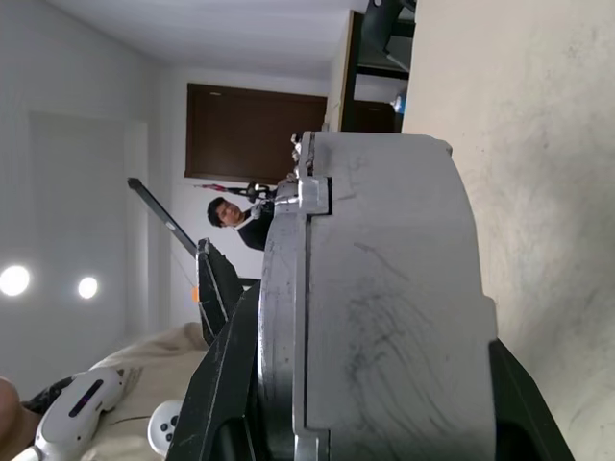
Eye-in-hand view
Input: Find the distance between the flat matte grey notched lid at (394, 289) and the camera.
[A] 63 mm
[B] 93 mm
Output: A
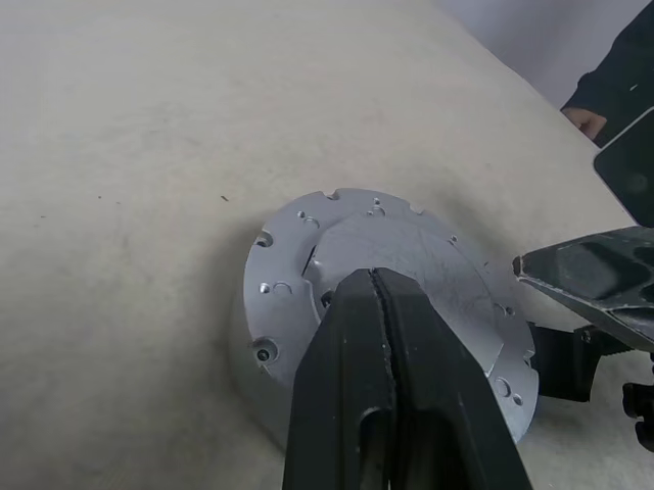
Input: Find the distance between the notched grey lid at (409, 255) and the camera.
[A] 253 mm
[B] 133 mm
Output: B
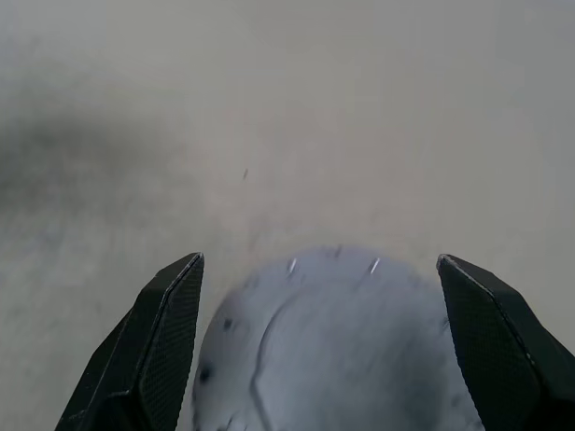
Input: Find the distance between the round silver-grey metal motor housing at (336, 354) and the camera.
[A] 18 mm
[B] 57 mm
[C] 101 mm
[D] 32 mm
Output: C
